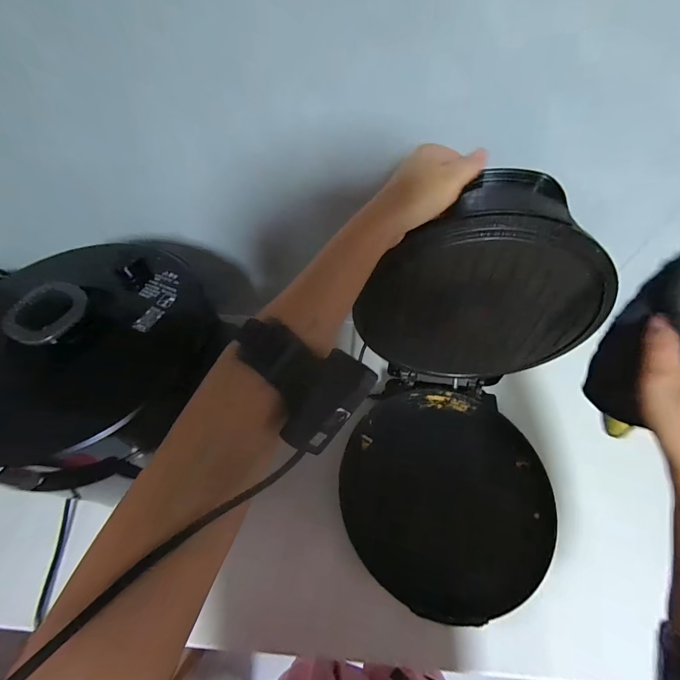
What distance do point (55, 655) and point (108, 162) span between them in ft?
2.908

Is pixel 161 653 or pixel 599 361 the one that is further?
pixel 599 361

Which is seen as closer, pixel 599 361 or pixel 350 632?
pixel 599 361

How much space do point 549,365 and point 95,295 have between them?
645mm

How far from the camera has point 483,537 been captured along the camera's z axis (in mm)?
435

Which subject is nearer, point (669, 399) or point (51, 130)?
point (669, 399)

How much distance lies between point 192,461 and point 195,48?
828 millimetres

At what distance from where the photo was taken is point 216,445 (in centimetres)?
21.0

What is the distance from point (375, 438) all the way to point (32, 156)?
0.757 meters

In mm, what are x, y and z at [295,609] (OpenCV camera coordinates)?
(-76, 459, 558)

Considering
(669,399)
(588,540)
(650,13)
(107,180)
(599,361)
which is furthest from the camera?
(107,180)

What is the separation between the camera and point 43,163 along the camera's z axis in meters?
0.595

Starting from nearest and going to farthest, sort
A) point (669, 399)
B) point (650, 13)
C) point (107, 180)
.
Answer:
point (669, 399) < point (650, 13) < point (107, 180)

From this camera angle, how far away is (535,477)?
0.452 meters

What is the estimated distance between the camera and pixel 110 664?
0.466ft

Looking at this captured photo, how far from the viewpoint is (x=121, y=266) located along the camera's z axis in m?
0.351

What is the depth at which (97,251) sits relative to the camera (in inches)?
13.05

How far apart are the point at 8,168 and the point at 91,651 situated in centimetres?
72.6

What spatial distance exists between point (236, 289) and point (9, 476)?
1.002ft

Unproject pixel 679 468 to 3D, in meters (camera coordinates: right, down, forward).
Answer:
(0.231, 0.087, 0.223)

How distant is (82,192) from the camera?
70.0 cm

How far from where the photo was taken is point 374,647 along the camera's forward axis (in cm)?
56.9

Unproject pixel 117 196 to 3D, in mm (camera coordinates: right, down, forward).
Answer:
(-524, -339, 772)
